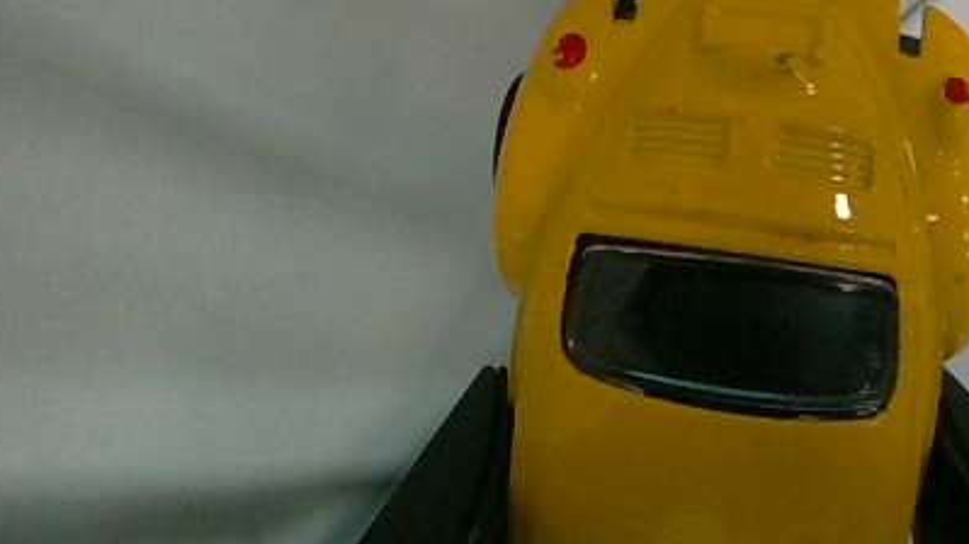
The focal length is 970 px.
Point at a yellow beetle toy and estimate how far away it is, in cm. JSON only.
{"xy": [739, 353], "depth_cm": 7.7}
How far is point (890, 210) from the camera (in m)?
0.08
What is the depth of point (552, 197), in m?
0.09
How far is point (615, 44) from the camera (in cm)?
8.8
